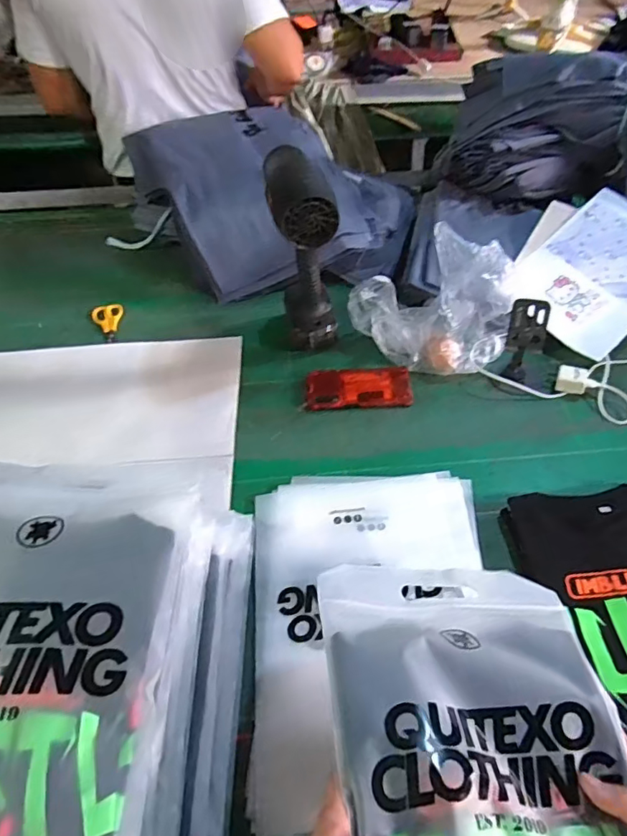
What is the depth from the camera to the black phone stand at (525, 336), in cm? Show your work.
Opposite edges: (533, 299), (518, 383)
True size parallel to the image plane ≈ 13.4 cm
Size in pixels = √((533 − 518)² + (383 − 299)²) = 85 px
Focal length ≈ 520 px
Distance = focal length × true size / size in pixels = 520 × 13.4 / 85 = 82.0 cm
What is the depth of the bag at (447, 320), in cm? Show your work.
Opposite edges: (347, 302), (512, 302)
True size parallel to the image plane ≈ 26.3 cm
Size in pixels = 512 − 347 = 165 px
Distance = focal length × true size / size in pixels = 520 × 26.3 / 165 = 82.9 cm
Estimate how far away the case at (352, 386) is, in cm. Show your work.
Opposite edges: (305, 391), (411, 386)
True size parallel to the image plane ≈ 16.8 cm
Size in pixels = √((411 − 305)² + (391 − 386)²) = 106 px
Distance = focal length × true size / size in pixels = 520 × 16.8 / 106 = 82.4 cm
